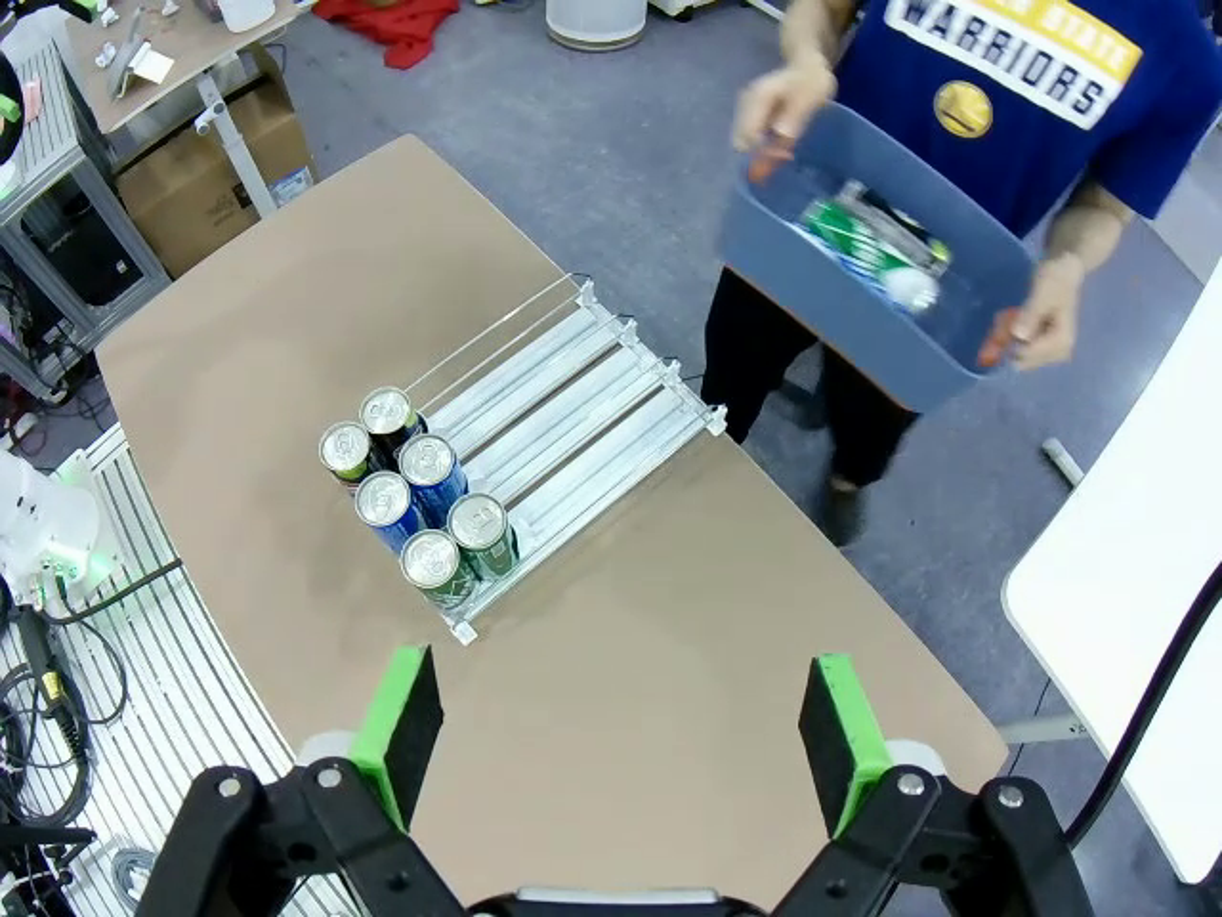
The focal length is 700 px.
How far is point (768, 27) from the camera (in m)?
2.446
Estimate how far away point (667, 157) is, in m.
2.106
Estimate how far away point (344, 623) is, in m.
0.693
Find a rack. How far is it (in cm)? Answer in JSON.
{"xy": [562, 419], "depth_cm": 78.1}
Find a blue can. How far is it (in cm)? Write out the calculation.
Location: (430, 467)
Endpoints: (413, 491), (460, 465)
Span in the image = √((460 - 413)² + (491 - 465)²) = 54 px
Physical span ≈ 4.8 cm
Depth = focal length · physical span / span in the image = 700 · 4.8 / 54 = 62.2 cm
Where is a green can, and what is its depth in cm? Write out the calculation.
Location: (482, 530)
Endpoints: (460, 548), (508, 524)
Span in the image = √((508 - 460)² + (548 - 524)²) = 54 px
Physical span ≈ 4.6 cm
Depth = focal length · physical span / span in the image = 700 · 4.6 / 54 = 59.6 cm
